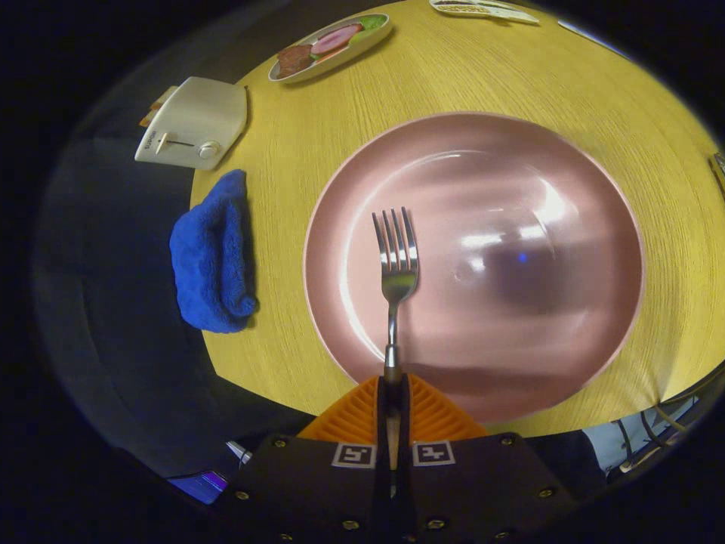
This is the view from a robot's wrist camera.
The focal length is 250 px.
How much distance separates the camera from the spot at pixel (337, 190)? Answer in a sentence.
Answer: The range from the camera to the spot at pixel (337, 190) is 15.2 centimetres.
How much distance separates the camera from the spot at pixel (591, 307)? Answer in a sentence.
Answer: The range from the camera to the spot at pixel (591, 307) is 8.9 centimetres.
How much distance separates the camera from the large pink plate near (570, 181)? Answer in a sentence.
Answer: The range from the camera to the large pink plate near (570, 181) is 9.0 centimetres.
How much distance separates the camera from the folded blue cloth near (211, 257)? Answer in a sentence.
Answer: The range from the camera to the folded blue cloth near (211, 257) is 20.9 centimetres.
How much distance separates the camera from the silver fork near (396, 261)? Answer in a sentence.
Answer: The range from the camera to the silver fork near (396, 261) is 15.2 centimetres.
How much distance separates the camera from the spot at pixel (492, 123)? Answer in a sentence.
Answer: The range from the camera to the spot at pixel (492, 123) is 10.0 centimetres.
